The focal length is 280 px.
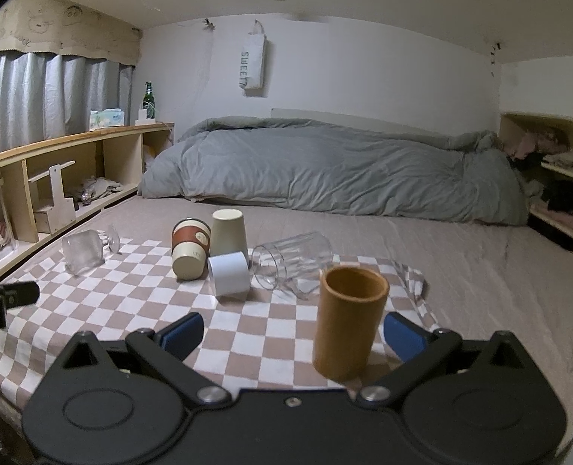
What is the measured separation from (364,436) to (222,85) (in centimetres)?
158.7

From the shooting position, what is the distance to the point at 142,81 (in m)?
1.327

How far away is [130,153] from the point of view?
45.29 inches

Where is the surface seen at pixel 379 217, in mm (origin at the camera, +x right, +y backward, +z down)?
(373, -1085, -62)

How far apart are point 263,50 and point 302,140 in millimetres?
530

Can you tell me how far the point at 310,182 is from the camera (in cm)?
111.3

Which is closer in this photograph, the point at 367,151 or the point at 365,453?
the point at 365,453

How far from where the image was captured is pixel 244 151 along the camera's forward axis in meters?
1.165

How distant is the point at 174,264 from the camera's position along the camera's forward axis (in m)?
0.447

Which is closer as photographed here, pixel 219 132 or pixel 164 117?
pixel 219 132

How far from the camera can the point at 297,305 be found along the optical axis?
1.374ft

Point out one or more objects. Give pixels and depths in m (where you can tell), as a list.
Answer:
- checkered cloth [140, 285]: 0.435 m
- brown-banded cup [190, 253]: 0.449 m
- cream cup [229, 237]: 0.480 m
- orange cup [349, 324]: 0.254 m
- clear mug [292, 259]
- white cup [229, 273]: 0.408 m

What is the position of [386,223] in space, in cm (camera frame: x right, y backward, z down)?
(37.9, -101.4, -3.6)

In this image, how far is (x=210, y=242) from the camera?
0.505 meters

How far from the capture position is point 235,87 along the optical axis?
1341 mm

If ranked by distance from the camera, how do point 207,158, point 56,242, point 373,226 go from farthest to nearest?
point 207,158, point 373,226, point 56,242

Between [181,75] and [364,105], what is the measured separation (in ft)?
3.373

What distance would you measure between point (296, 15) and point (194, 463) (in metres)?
1.666
